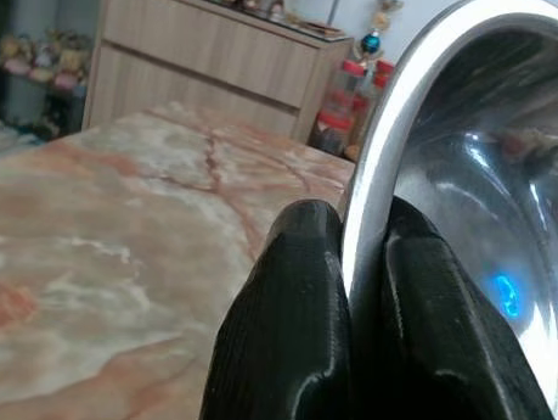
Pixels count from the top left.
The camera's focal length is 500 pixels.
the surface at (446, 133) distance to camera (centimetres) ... 14.5
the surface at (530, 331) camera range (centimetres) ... 16.6
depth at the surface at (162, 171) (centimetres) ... 63.4
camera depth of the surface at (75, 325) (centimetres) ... 36.1
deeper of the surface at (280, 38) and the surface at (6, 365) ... surface at (280, 38)
